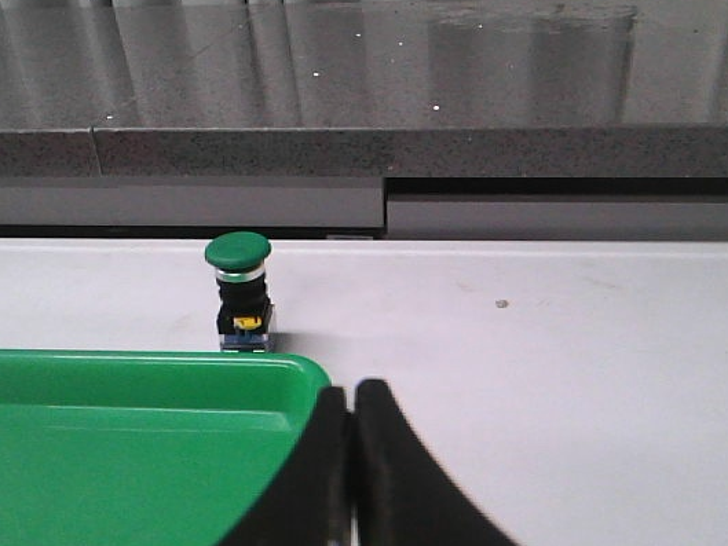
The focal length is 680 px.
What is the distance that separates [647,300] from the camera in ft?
1.537

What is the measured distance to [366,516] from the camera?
0.290ft

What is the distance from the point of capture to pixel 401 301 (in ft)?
1.559

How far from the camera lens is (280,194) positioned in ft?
1.806

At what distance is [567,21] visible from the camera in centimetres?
82.6

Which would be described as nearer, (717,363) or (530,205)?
(717,363)

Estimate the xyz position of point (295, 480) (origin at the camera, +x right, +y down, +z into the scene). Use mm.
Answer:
(-8, 25, 83)

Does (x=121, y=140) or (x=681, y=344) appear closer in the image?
(x=681, y=344)

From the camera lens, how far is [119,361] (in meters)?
0.383

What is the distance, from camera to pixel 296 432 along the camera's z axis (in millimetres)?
363

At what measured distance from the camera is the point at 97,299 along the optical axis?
0.491 metres

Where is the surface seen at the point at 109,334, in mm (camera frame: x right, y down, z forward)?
(-170, 41, 451)

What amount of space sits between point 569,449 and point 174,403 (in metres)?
0.214

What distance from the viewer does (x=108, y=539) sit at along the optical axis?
0.308 metres

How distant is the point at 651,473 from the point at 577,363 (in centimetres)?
8.6

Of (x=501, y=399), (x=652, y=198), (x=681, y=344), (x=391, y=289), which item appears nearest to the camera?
(x=501, y=399)

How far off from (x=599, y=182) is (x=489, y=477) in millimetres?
283

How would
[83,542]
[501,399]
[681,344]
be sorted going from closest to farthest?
1. [83,542]
2. [501,399]
3. [681,344]

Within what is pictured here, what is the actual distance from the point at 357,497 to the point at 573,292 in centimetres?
41.6

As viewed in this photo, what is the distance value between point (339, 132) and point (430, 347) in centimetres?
17.8

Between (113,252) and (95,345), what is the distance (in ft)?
0.432

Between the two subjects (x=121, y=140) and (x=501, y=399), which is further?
(x=121, y=140)

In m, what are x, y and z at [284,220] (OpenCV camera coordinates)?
(-0.067, -0.044, 0.565)
